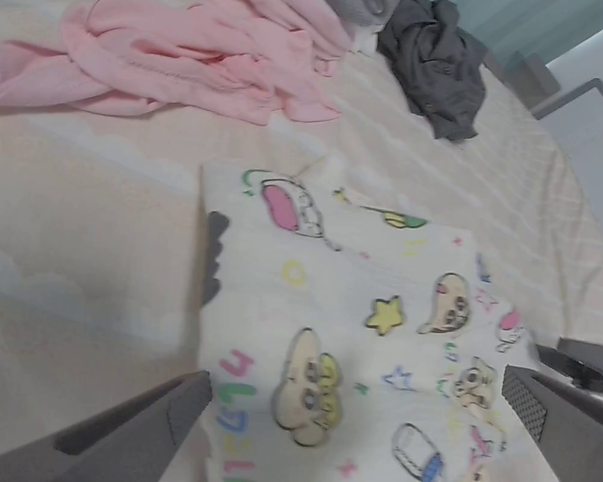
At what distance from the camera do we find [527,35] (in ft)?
3.963

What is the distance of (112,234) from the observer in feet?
0.455

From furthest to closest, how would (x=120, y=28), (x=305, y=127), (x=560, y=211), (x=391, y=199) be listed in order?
(x=560, y=211)
(x=391, y=199)
(x=305, y=127)
(x=120, y=28)

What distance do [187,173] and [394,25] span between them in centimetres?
37.1

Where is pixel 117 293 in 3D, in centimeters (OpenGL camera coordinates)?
(-8.2, -2.3, -13.2)

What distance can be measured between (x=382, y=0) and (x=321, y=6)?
0.228 ft

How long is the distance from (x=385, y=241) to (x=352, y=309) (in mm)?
51

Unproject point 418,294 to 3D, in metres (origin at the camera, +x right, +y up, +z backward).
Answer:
(0.069, -0.033, -0.178)

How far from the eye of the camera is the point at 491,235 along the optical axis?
39.1cm

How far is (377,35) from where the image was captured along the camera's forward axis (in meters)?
0.399

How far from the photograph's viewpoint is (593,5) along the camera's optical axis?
910 millimetres

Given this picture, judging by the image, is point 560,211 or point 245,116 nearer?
point 245,116

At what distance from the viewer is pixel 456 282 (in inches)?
7.69

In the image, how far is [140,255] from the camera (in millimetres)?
143

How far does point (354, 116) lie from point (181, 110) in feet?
0.571

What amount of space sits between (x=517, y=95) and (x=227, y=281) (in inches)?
69.22

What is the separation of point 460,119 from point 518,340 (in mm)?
340

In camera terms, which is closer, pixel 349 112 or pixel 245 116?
pixel 245 116

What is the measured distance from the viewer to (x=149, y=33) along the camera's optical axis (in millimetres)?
147

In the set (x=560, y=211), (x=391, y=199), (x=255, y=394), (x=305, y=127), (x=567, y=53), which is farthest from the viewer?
(x=567, y=53)

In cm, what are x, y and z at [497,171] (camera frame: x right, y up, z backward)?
(38.5, 13.6, -53.3)

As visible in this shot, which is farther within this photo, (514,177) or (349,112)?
(514,177)

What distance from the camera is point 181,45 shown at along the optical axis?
0.528 feet
